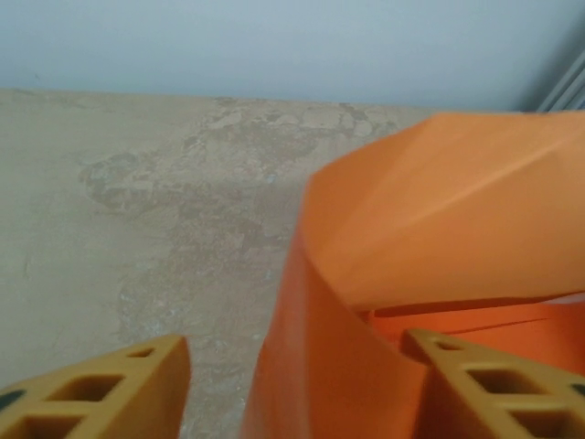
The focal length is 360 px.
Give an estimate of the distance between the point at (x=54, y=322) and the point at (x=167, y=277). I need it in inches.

3.0

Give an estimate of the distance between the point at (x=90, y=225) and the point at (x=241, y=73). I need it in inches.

12.1

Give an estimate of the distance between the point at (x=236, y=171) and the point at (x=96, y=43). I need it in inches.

9.6

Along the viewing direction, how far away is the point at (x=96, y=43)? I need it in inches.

16.6

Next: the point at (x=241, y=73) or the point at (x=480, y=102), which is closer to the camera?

point at (x=241, y=73)

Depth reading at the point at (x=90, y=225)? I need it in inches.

11.3

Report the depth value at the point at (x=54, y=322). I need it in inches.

9.1

